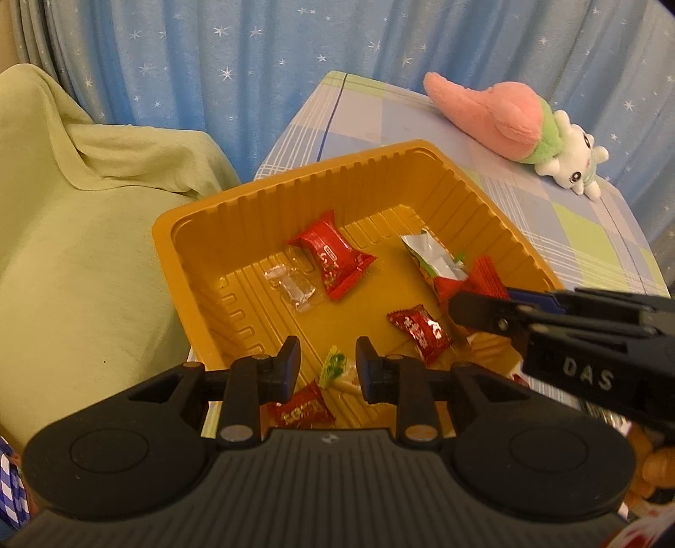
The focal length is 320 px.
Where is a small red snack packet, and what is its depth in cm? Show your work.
Position in the image: (343, 265)
Edge pixels: (312, 225), (356, 282)
Size in pixels = √((356 - 312)² + (282 - 225)²) = 72 px
Physical size ≈ 5.7 cm
Depth = focal length · physical size / size in pixels = 320 · 5.7 / 72 = 25.3 cm
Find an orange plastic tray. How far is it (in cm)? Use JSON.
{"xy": [216, 244], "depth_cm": 22.8}
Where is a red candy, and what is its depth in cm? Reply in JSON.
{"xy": [306, 408], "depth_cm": 18.3}
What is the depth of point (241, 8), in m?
0.477
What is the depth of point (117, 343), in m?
0.511
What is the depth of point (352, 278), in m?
0.250
